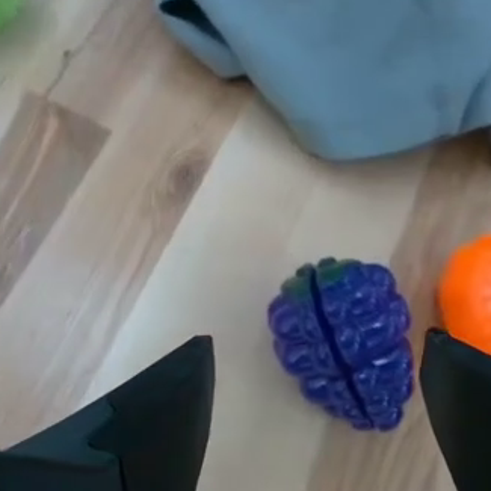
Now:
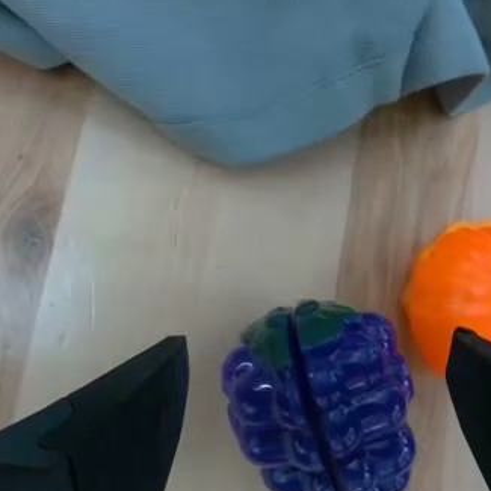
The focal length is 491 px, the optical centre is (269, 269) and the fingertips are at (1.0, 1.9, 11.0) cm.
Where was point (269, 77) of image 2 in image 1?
[370, 103]
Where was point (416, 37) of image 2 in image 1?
[475, 90]
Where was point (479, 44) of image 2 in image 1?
out of view
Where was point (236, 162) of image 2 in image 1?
[334, 157]
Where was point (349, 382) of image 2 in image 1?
[355, 311]
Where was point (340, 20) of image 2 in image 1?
[426, 71]
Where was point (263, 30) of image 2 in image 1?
[373, 73]
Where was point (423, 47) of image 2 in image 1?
[480, 98]
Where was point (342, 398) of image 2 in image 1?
[350, 322]
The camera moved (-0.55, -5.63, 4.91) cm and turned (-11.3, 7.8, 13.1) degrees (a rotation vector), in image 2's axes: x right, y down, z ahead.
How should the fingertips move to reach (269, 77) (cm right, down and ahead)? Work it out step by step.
Match in image 1: (370, 103)
Lens distortion: small
With the camera's turn undone = (370, 103) rotated by (11.3, -7.8, -13.1) degrees = (254, -23)
Parallax in y = -23 - 77 = -100 px
Pixels from centre = -23 - 269 = -292 px
Depth = (focal length × move down - pixels from centre × move ahead) / parallax = (491 × (-5.63) - (-292) × 4.91) / (-100) = (-2764.33 - (-1433.72)) / (-100) = -1330.61 / (-100) = 13.3 cm
Right of the camera = (x - centre x) × depth / focal length = (269 - 269) × 13.3 / 491 = 0.0 cm
Down from the camera = (y - centre y) × depth / focal length = (77 - 269) × 13.3 / 491 = -5.2 cm
Offset = (right, down, depth) - fingertips = (0.0, -5.2, 13.3) - (1.0, 1.9, 11.0) = (-1.0, -7.1, 2.3) cm
Between the fingers? no
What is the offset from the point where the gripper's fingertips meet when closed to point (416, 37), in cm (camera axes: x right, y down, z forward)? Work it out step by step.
Match in image 1: (475, 90)
Lens distortion: small
With the camera's turn undone = (475, 90) rotated by (11.3, -7.8, -13.1) degrees = (359, -57)
Parallax in y = -57 - 37 = -94 px
Pixels from centre = -57 - 269 = -326 px
Depth = (focal length × move down - pixels from centre × move ahead) / parallax = (491 × (-5.63) - (-326) × 4.91) / (-94) = (-2764.33 - (-1600.66)) / (-94) = -1163.67 / (-94) = 12.4 cm
Right of the camera = (x - centre x) × depth / focal length = (416 - 269) × 12.4 / 491 = 3.7 cm
Down from the camera = (y - centre y) × depth / focal length = (37 - 269) × 12.4 / 491 = -5.9 cm
Offset = (right, down, depth) - fingertips = (3.7, -5.9, 12.4) - (1.0, 1.9, 11.0) = (2.7, -7.8, 1.4) cm
Between the fingers? no
